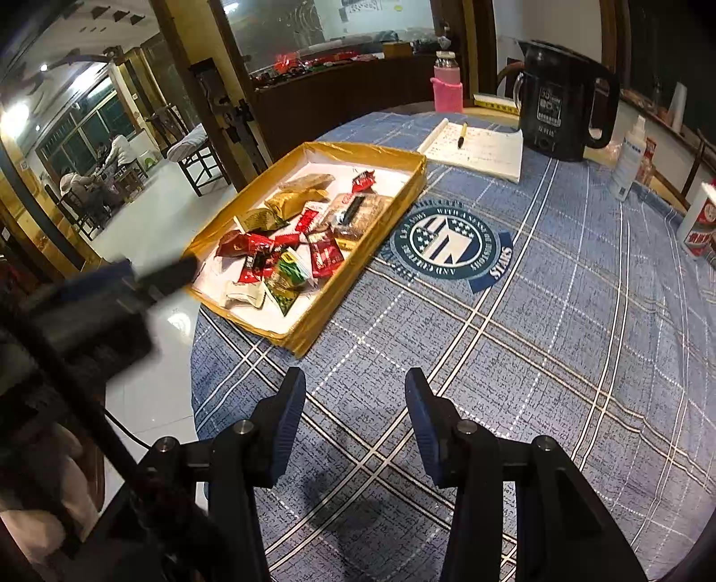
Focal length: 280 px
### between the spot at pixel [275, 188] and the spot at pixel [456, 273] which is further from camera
the spot at pixel [275, 188]

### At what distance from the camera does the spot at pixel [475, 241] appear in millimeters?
289 millimetres

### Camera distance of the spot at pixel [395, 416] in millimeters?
206 millimetres

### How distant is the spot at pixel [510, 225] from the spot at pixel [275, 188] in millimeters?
357 millimetres

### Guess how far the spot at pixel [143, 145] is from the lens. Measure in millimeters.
3279 millimetres

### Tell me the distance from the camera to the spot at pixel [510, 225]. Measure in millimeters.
294 millimetres

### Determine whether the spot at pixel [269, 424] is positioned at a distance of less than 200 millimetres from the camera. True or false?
true

